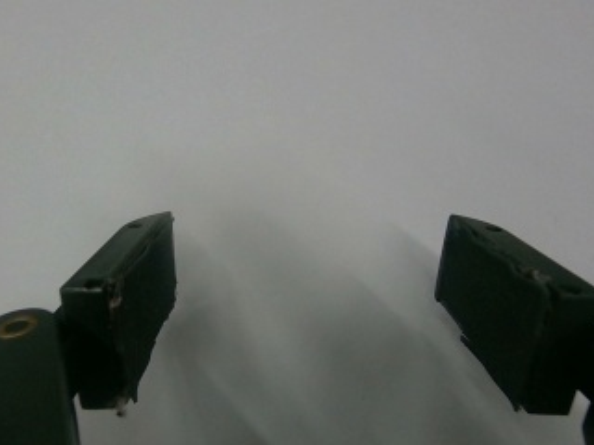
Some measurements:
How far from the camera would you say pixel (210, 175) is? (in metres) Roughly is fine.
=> It's about 0.15 metres away.
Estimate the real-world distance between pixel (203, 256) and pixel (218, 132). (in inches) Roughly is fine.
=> approx 2 inches
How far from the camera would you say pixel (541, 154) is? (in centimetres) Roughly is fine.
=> Its depth is about 18 centimetres.
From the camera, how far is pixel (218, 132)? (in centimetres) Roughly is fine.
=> Somewhere near 16 centimetres.
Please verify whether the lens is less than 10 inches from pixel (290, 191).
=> yep
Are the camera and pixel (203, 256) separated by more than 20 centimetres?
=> nope
